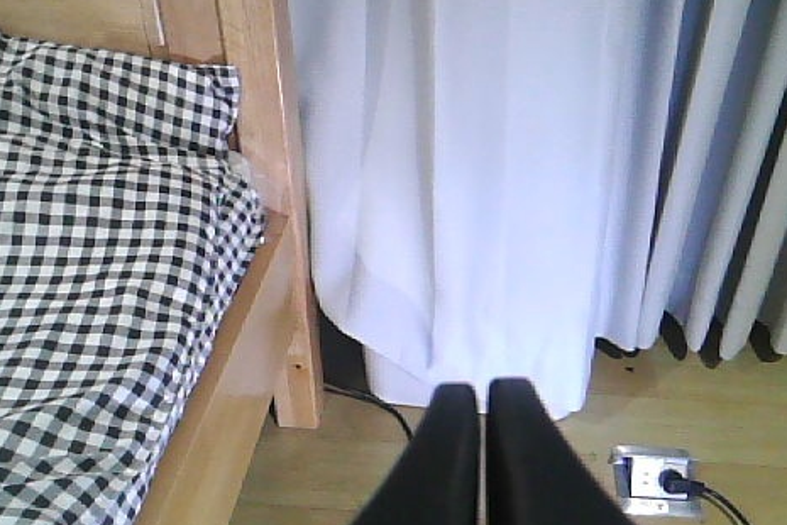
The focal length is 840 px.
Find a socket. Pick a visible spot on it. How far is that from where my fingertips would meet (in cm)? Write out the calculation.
Where the fingertips would meet: at (482, 438), depth ≈ 12.0 cm
Socket: at (640, 466), depth ≈ 125.7 cm
Forward = object depth − fingertip depth = 125.7 − 12.0 = 113.7 cm
Right of the fingertips ≈ 23.9 cm
Down from the fingertips ≈ 32.5 cm
Total distance = √(forward² + right² + down²) = √(113.7² + 23.9² + 32.5²) = 120.6 cm
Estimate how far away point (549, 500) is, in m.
0.085
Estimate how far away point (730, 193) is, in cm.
127.7
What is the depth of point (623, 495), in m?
1.249
